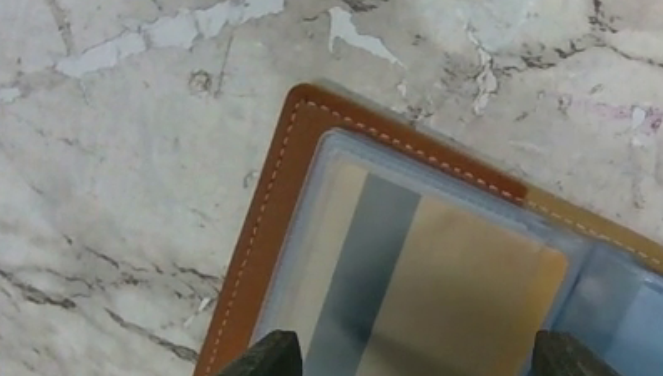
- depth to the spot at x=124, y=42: 7.4 inches.
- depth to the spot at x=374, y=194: 6.4 inches.
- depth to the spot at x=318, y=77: 6.8 inches.
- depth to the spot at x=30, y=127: 8.0 inches.
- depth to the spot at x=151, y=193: 7.6 inches.
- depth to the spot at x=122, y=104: 7.6 inches.
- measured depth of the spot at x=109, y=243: 8.0 inches.
